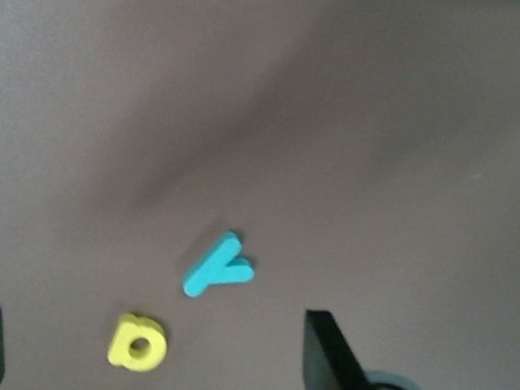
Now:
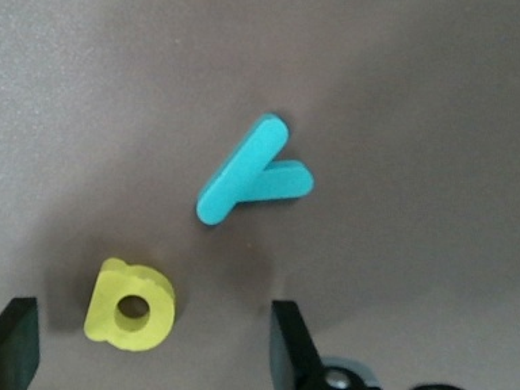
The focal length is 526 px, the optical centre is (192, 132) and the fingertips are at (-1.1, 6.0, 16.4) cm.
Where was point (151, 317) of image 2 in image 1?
[151, 350]
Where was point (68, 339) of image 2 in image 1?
[94, 362]
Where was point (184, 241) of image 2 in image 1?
[173, 305]
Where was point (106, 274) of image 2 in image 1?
[125, 324]
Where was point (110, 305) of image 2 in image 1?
[126, 343]
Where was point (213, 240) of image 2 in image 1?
[192, 306]
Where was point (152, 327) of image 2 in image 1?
[152, 357]
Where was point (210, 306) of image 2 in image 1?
[188, 344]
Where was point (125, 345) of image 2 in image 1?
[133, 368]
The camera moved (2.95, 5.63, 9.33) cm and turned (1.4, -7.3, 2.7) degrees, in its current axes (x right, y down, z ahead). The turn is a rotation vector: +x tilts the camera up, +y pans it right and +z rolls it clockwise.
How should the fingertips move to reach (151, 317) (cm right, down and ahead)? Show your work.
Match in image 1: (151, 350)
Lens distortion: small
With the camera's turn undone = (151, 350) rotated by (-1.4, 7.3, -2.7) degrees = (229, 365)
Parallax in x = 229 - 151 = 78 px
Pixels from centre = 229 - 192 = 37 px
Depth = (focal length · move right - pixels from centre · move ahead) / parallax = (526 · 2.95 - 37 · 9.33) / 78 = (1551.7 - 345.21) / 78 = 1206.49 / 78 = 15.5 cm
Right of the camera = (x - centre x) · depth / focal length = (151 - 192) · 15.5 / 526 = -1.2 cm
Down from the camera = (y - centre y) · depth / focal length = (317 - 132) · 15.5 / 526 = 5.5 cm
From the fingertips = (right, down, depth) - fingertips = (-1.2, 5.5, 15.5) - (-1.1, 6.0, 16.4) = (-0.1, -0.5, -0.9) cm
Would the fingertips close on that exact spot? yes
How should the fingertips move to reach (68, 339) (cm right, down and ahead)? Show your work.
Match in image 1: (94, 362)
Lens distortion: small
With the camera's turn undone = (94, 362) rotated by (-1.4, 7.3, -2.7) degrees = (173, 377)
Parallax in x = 173 - 68 = 105 px
Pixels from centre = 173 - 192 = -19 px
Depth = (focal length · move right - pixels from centre · move ahead) / parallax = (526 · 2.95 - (-19) · 9.33) / 105 = (1551.7 - (-177.27)) / 105 = 1728.97 / 105 = 16.5 cm
Right of the camera = (x - centre x) · depth / focal length = (68 - 192) · 16.5 / 526 = -3.9 cm
Down from the camera = (y - centre y) · depth / focal length = (339 - 132) · 16.5 / 526 = 6.5 cm
From the fingertips = (right, down, depth) - fingertips = (-3.9, 6.5, 16.5) - (-1.1, 6.0, 16.4) = (-2.8, 0.5, 0.1) cm
Would the fingertips close on that exact spot? maybe
